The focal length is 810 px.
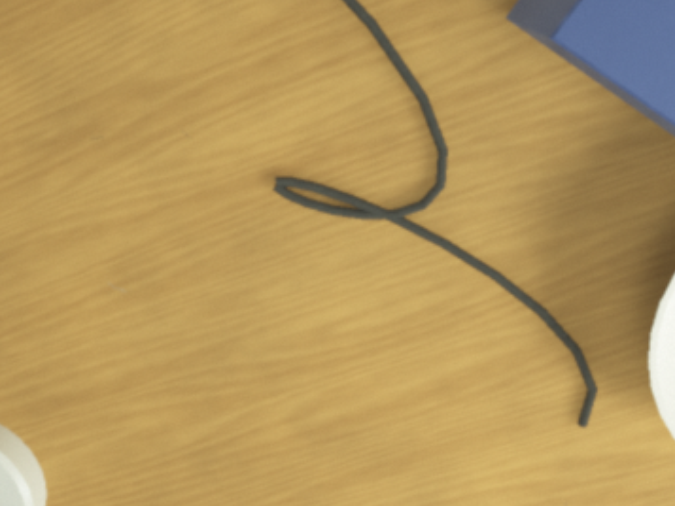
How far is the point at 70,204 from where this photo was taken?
0.382 meters

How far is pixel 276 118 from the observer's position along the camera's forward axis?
0.364m

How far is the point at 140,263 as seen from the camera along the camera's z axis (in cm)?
39.1

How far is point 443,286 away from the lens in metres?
0.387

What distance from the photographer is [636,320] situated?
389 mm

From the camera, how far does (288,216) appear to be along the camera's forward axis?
0.379m

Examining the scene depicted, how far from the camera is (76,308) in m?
0.401

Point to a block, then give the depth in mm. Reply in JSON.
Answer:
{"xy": [668, 14], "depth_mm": 252}

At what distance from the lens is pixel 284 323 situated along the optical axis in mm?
398
